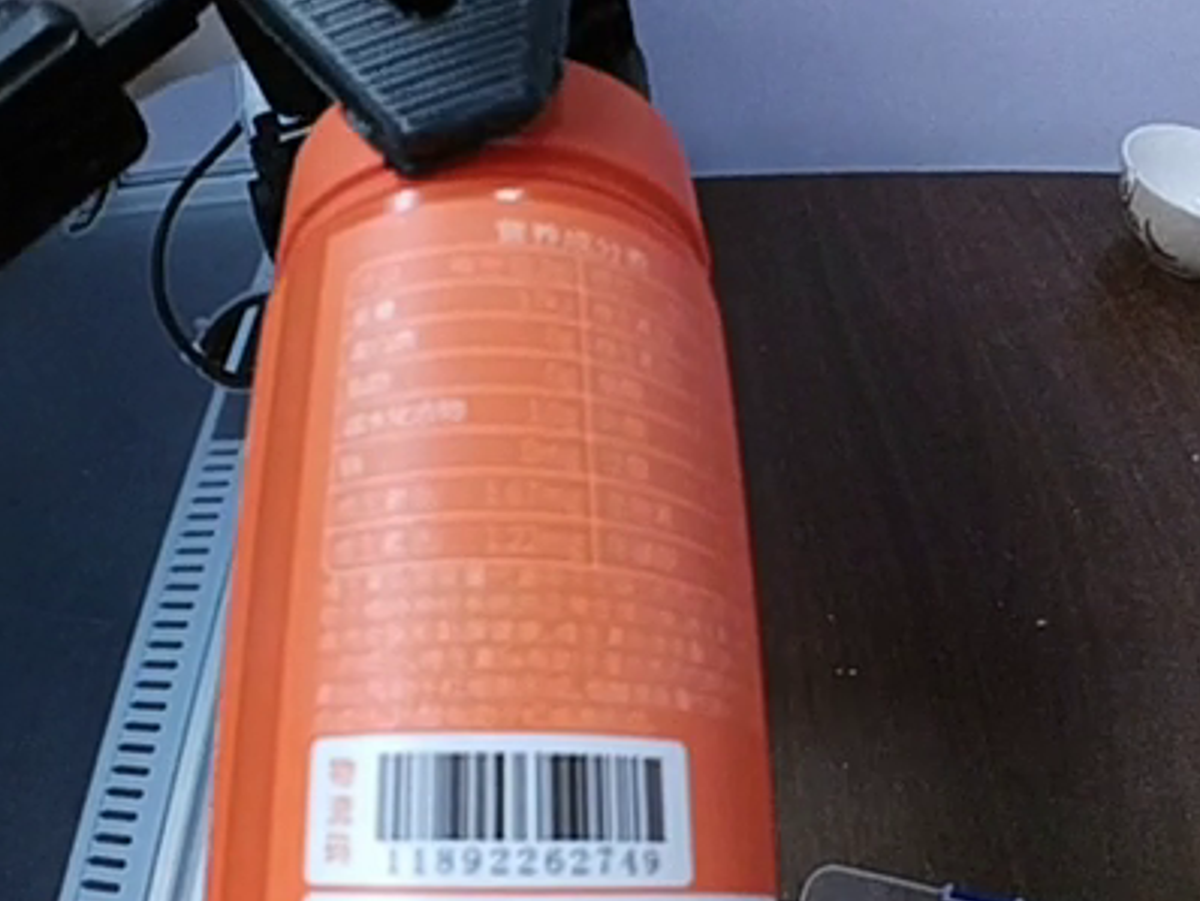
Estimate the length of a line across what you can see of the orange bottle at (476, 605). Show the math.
True size ≈ 4.4 cm
Endpoints: (233, 605), (752, 605)
Apparent size = 752 − 233 = 519 px
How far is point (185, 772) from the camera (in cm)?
40.6
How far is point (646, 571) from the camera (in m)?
0.08
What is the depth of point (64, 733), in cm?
42.6
